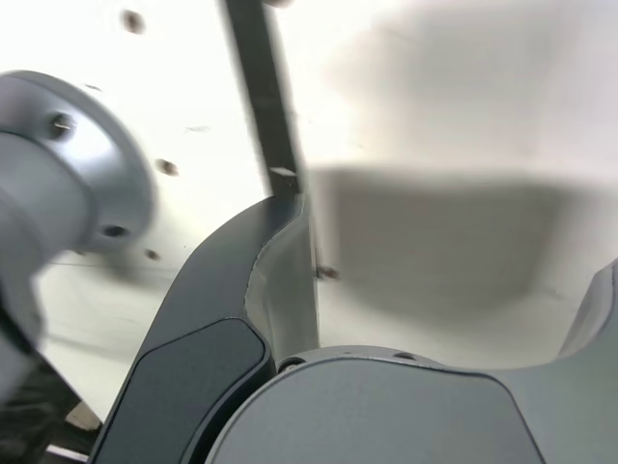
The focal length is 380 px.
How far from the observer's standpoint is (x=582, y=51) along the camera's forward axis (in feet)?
0.407

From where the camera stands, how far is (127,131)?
18.5cm

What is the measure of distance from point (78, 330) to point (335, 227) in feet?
0.856

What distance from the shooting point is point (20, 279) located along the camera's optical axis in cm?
15.7

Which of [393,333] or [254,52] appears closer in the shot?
[254,52]

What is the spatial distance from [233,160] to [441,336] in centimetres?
15.4

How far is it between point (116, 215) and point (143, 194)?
18mm

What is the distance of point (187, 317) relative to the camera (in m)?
0.077

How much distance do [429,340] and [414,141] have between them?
0.127 m

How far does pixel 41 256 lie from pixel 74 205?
0.029m

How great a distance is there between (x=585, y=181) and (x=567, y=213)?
16 mm

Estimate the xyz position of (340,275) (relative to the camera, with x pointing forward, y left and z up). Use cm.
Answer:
(21.0, -1.9, -2.4)

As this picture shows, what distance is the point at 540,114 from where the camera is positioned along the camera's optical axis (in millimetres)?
138

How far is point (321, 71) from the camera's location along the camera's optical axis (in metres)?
0.147

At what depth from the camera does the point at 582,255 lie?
16.8 cm

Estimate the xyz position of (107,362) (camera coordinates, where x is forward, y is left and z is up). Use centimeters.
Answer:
(34.5, 18.3, -11.9)

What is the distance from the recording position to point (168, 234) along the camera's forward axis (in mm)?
223

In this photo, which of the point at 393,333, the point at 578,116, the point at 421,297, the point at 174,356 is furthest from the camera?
the point at 393,333

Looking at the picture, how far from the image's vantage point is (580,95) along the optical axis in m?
0.131

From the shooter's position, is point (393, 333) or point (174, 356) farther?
point (393, 333)

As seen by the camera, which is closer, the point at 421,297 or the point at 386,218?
the point at 386,218

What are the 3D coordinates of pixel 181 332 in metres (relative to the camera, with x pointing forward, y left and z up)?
(0.074, 0.025, -0.020)

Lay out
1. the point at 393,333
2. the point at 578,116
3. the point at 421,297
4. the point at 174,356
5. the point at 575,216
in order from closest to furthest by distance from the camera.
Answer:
the point at 174,356
the point at 578,116
the point at 575,216
the point at 421,297
the point at 393,333
